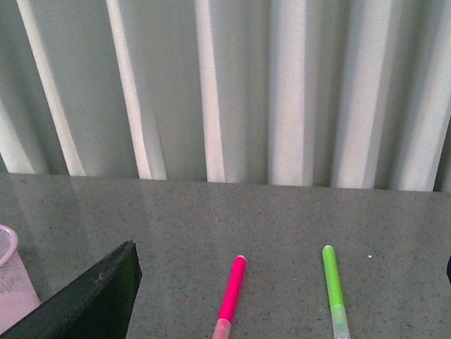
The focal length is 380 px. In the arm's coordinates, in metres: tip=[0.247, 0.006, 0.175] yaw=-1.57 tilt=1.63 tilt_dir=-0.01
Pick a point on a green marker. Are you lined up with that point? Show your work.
Green marker: pixel (335, 292)
Going straight down, the gripper lands: below the picture
Offset right in the picture: about 0.073 m
Offset up in the picture: about 0.236 m
Picture right, in the arm's axes = (cos(yaw), sin(yaw)) = (cos(-1.57), sin(-1.57)) = (0.001, -1.000)
Picture up, in the arm's axes = (-sin(yaw), cos(yaw)) = (1.000, 0.001)
Move = offset right * picture right + offset up * picture up = 0.073 * (0.001, -1.000) + 0.236 * (1.000, 0.001) = (0.236, -0.073) m
Target = tip + move = (0.247, 0.006) + (0.236, -0.073) = (0.483, -0.067) m
Distance to move = sqrt(0.236^2 + (-0.073)^2) = 0.247 m
Lined up (within 0.02 m)? 0.247 >= 0.02, so no
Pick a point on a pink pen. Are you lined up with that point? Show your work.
Pink pen: pixel (234, 287)
Going straight down, the gripper lands: below the picture
Offset right in the picture: about -0.041 m
Offset up in the picture: about 0.243 m
Picture right, in the arm's axes = (cos(yaw), sin(yaw)) = (cos(-1.57), sin(-1.57)) = (0.001, -1.000)
Picture up, in the arm's axes = (-sin(yaw), cos(yaw)) = (1.000, 0.001)
Move = offset right * picture right + offset up * picture up = -0.041 * (0.001, -1.000) + 0.243 * (1.000, 0.001) = (0.243, 0.041) m
Target = tip + move = (0.247, 0.006) + (0.243, 0.041) = (0.490, 0.047) m
Distance to move = sqrt(0.243^2 + 0.041^2) = 0.246 m
Lined up (within 0.02 m)? 0.246 >= 0.02, so no
